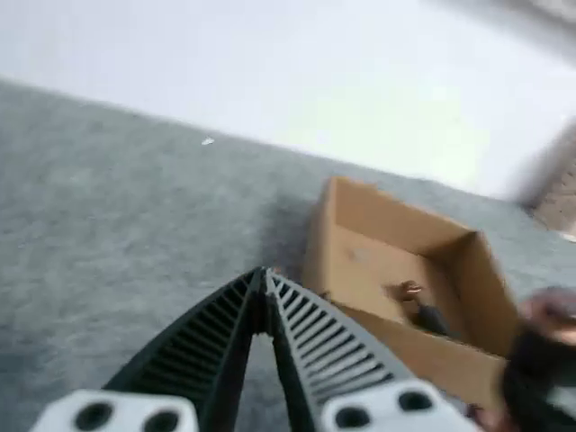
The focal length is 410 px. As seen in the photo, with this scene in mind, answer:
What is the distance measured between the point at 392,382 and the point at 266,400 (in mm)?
164

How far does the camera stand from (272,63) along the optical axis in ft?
1.40

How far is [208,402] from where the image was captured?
0.260ft

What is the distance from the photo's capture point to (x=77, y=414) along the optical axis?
70mm

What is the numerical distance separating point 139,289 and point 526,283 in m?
0.39

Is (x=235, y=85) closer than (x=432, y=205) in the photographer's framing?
Yes

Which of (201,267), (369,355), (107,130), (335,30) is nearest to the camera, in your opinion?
(369,355)

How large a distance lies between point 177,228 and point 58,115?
0.581ft

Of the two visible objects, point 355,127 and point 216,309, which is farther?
point 355,127

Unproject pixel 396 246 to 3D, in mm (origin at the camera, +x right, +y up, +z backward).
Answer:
(105, -29, -394)

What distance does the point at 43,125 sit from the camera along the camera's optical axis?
0.36 metres

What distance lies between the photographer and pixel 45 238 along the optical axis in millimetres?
262

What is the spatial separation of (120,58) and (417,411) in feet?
1.38

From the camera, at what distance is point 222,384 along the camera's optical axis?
89 mm

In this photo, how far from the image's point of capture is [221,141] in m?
0.45

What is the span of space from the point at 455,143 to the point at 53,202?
0.47m

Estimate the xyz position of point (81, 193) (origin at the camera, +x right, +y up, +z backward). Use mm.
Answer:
(-155, 18, -307)

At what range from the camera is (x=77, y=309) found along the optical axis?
0.23 m

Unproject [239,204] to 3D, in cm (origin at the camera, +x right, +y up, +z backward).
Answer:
(-4.3, 1.1, -36.7)

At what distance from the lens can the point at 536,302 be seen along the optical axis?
12.7 cm

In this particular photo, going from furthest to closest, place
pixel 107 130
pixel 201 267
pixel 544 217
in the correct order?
pixel 544 217, pixel 107 130, pixel 201 267

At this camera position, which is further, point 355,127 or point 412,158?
point 412,158

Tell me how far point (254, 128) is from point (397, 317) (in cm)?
26.8
